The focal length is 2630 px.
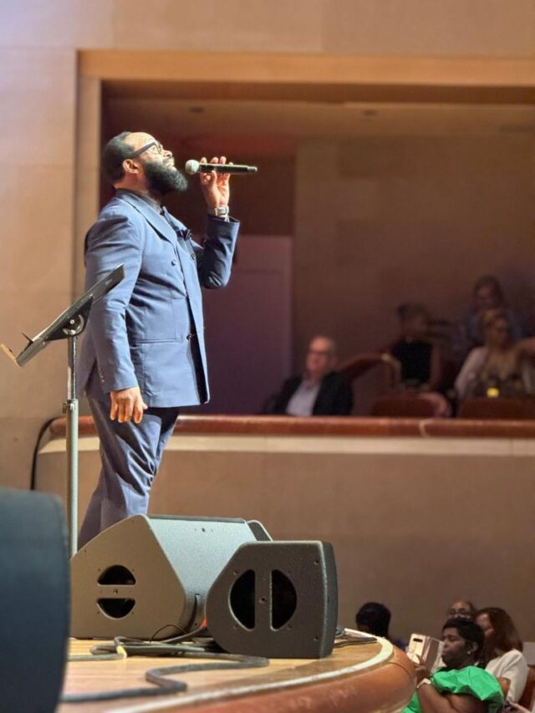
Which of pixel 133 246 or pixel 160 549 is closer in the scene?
pixel 160 549

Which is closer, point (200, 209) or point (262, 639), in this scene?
point (262, 639)

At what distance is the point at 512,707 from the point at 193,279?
6.55ft

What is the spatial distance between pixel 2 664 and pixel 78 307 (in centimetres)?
312

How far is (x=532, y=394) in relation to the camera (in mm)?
14221

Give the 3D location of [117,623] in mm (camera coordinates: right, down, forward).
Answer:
(-341, 606, 5969)

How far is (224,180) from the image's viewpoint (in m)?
7.69

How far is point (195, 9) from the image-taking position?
508 inches

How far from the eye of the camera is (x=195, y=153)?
1856cm

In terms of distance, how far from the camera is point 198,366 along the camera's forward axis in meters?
7.56

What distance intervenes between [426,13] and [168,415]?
592 cm

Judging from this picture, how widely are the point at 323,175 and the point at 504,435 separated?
27.1ft

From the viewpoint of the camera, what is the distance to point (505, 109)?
15.9 m

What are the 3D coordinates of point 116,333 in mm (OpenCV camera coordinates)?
(-408, -63, 7107)

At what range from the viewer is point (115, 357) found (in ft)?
23.2

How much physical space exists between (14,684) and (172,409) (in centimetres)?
400

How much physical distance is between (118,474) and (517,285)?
41.4 ft

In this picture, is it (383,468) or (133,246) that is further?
(383,468)

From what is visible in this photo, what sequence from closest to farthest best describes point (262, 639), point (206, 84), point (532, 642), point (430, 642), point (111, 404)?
point (262, 639) < point (111, 404) < point (430, 642) < point (532, 642) < point (206, 84)

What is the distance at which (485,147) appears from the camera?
1968 cm

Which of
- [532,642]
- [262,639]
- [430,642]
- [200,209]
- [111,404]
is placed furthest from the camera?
[200,209]

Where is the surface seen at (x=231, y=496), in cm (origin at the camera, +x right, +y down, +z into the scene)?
(-16, 62, 1164)

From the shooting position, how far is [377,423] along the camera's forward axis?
11.8 metres
